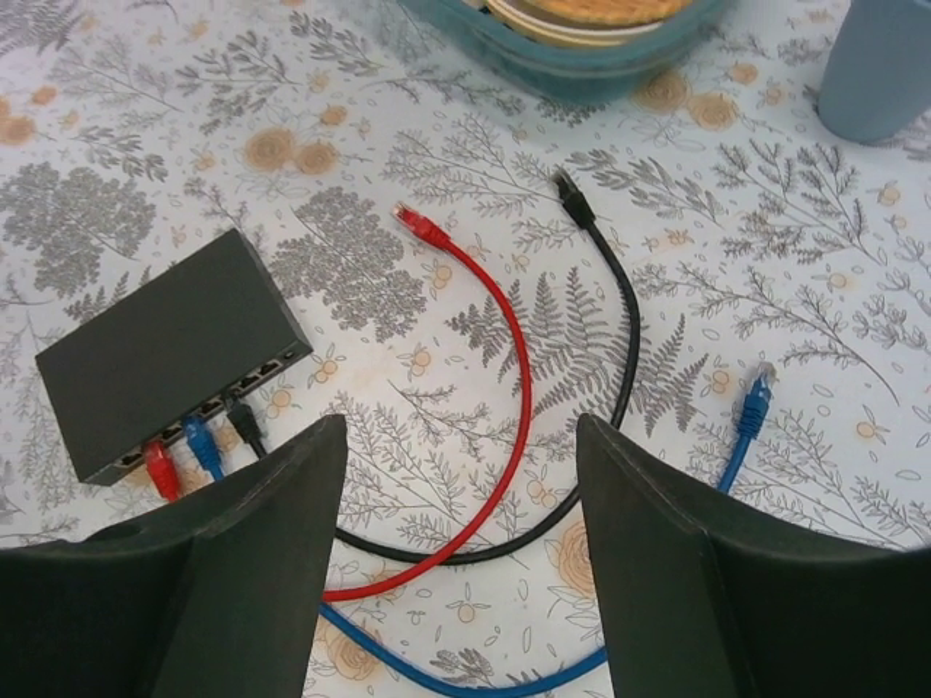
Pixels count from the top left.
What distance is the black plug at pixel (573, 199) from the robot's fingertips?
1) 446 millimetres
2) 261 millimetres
2)
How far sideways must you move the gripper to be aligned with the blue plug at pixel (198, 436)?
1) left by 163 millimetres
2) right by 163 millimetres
1)
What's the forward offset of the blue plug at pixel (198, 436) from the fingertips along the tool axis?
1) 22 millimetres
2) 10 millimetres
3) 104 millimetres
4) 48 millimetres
3)
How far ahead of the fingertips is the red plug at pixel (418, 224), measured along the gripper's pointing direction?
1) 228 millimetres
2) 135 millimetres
1)
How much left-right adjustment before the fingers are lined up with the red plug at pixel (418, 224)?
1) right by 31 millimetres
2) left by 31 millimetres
2)
